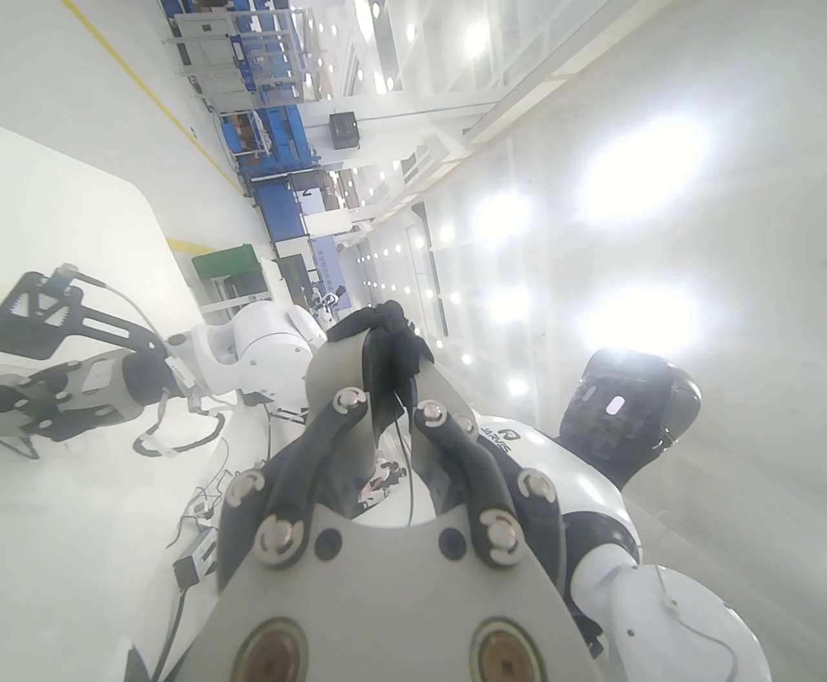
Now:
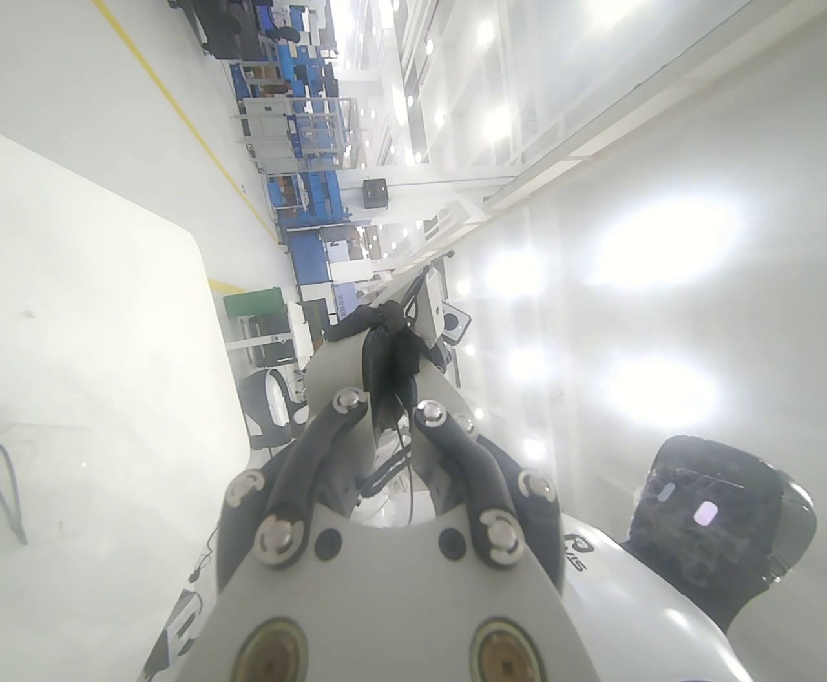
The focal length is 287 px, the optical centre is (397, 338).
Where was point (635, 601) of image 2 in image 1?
[544, 469]
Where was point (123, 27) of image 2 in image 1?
out of view
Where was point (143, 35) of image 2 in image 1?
out of view
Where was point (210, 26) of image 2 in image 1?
out of view
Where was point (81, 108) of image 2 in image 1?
out of view
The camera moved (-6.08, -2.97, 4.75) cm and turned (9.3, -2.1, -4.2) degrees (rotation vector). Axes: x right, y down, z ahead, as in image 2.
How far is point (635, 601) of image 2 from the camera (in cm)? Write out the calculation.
Same point in image 1: (544, 469)
Lens distortion: small
With the camera's turn undone = (544, 469) rotated by (-9.3, 2.1, 4.2) degrees = (560, 547)
Disparity in x = 560 − 635 = -75 px
Pixels from centre = 560 − 397 = 163 px
Depth = (focal length × move right − pixels from centre × move ahead) / disparity = (287 × (-6.08) − 163 × 4.75) / (-75) = (-1744.96 − 774.25) / (-75) = -2519.21 / (-75) = 33.6 cm
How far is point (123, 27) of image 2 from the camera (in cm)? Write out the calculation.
Same point in image 1: out of view, so can't triangulate
Depth by eye ≈ 175.0 cm
